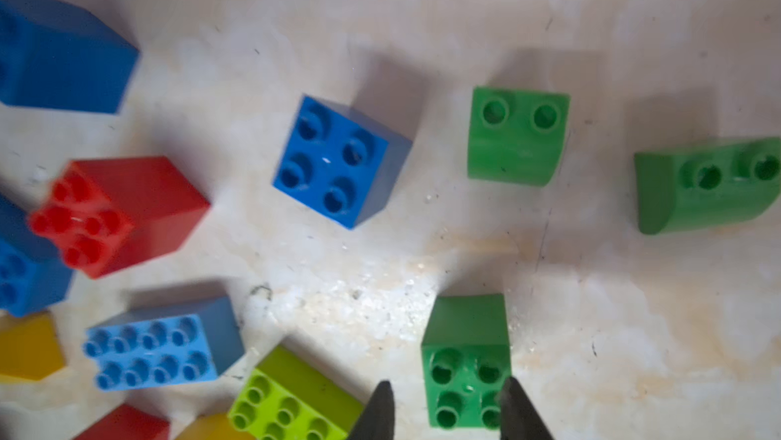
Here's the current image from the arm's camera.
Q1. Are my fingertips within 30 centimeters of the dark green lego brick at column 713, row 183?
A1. Yes.

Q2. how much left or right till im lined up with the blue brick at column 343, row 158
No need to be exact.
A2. Approximately 3 centimeters to the left.

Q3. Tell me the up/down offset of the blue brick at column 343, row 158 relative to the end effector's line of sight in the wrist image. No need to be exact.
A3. 6 centimeters up.

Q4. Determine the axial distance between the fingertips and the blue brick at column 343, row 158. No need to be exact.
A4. Something like 4 centimeters.

